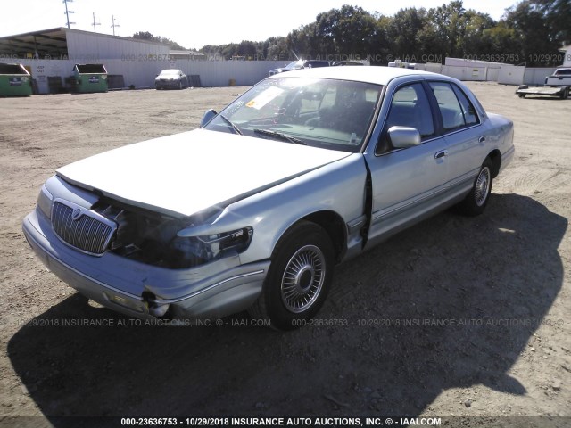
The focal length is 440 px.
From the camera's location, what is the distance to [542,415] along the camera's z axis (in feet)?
8.15

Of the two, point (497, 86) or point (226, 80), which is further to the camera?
point (226, 80)

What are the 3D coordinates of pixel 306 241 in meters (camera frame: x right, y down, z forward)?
(0.14, 0.18, 2.95)

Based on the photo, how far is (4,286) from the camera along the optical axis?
11.9 ft

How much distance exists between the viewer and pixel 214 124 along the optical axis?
165 inches

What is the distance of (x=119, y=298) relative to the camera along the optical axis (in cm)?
246

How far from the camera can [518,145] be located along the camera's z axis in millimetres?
9836

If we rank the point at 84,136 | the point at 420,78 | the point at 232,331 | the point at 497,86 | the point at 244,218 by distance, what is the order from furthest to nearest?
the point at 497,86
the point at 84,136
the point at 420,78
the point at 232,331
the point at 244,218

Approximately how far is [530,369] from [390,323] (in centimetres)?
93

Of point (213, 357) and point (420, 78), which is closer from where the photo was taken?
point (213, 357)

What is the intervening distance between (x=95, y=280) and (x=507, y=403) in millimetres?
2472

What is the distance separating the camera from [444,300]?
3.64 meters

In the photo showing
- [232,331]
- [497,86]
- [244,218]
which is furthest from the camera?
[497,86]

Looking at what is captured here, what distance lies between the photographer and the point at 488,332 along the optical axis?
3.22 m

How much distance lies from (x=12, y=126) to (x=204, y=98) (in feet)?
37.4

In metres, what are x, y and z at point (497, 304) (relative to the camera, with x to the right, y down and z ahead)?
(1.70, 0.73, 3.57)

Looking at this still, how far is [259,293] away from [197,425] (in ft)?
2.59

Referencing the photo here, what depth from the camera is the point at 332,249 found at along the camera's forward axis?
3.22 meters

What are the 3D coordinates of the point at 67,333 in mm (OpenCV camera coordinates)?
(-1502, 820, 3061)

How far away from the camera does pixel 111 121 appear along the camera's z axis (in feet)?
43.0

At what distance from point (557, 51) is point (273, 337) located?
6290 cm

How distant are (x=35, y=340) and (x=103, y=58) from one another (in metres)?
40.3

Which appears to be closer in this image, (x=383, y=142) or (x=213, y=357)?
(x=213, y=357)
